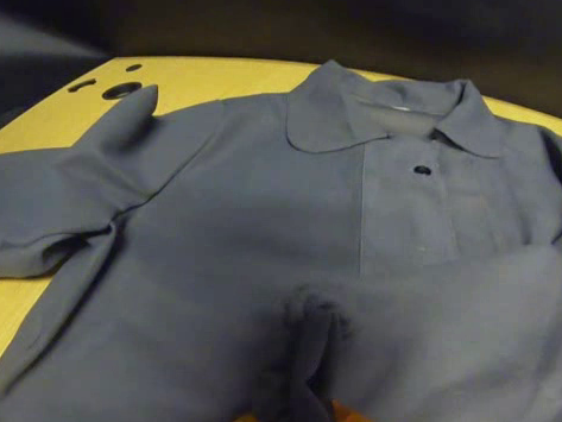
Roughly how far is the point at column 374, row 191 from the point at column 304, row 132 in the actual scene, in meters? 0.104 m
Estimate the camera's range to the point at column 43, row 101. Use meters. 0.508 m
Next, the distance between the point at column 43, row 101 and the point at column 559, row 125. Use meters. 0.743 m
Let me know the depth of the point at column 559, row 125. Use meters. 0.375 m
What depth would a depth sensor at the camera report for the point at column 434, row 138, in meters? 0.347 m
how far the point at column 543, row 18 from the point at column 434, row 138
Use meters. 0.214 m
Can you tell me whether the point at column 376, row 274 or the point at column 304, row 132 is closer to the camera? The point at column 376, row 274
I'd like the distance from the camera to the point at column 543, row 18. Use meters. 0.287 m
